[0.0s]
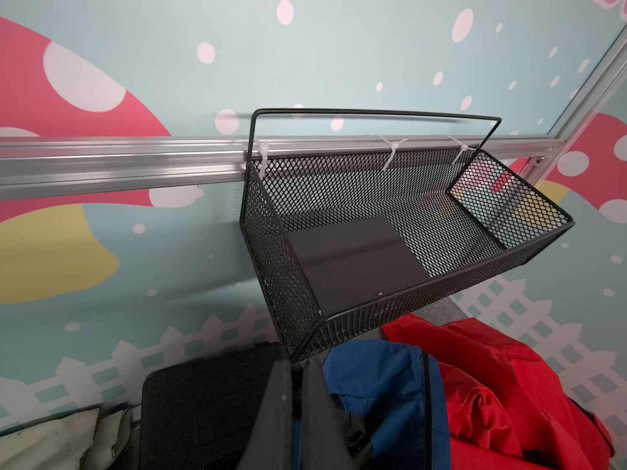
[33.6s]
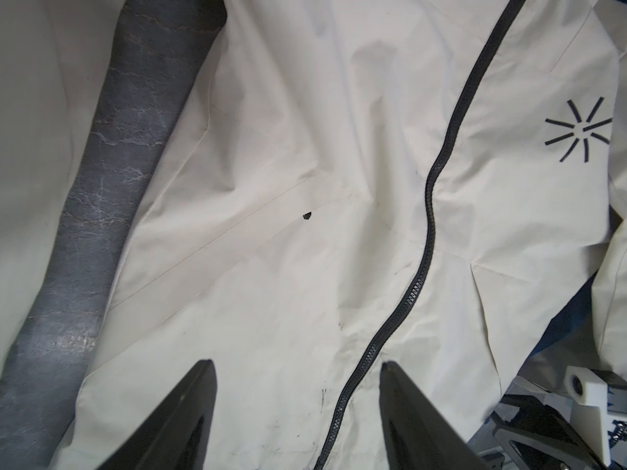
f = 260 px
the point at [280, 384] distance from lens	0.235 m.
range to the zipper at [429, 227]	0.238 m.
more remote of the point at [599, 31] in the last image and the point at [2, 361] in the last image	The point at [599, 31] in the last image.
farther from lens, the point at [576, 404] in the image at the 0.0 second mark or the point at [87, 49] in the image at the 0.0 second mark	The point at [576, 404] in the image at the 0.0 second mark.
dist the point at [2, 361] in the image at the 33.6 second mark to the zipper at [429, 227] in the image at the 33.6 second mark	0.320 m.
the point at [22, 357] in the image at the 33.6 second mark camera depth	0.160 m.
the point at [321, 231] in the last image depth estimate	0.223 m.
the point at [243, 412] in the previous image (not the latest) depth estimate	0.406 m.
